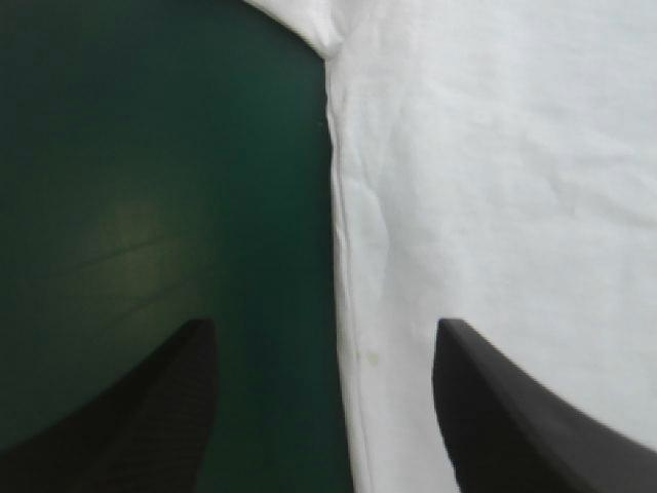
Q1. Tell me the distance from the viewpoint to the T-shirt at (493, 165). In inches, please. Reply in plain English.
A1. The T-shirt at (493, 165) appears at a camera distance of 6.7 in.

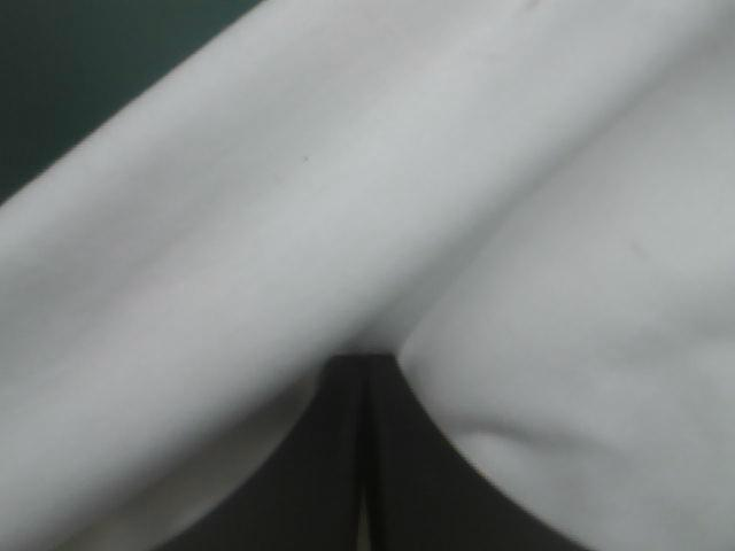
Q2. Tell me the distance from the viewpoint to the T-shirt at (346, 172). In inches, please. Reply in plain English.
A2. The T-shirt at (346, 172) appears at a camera distance of 4.3 in.

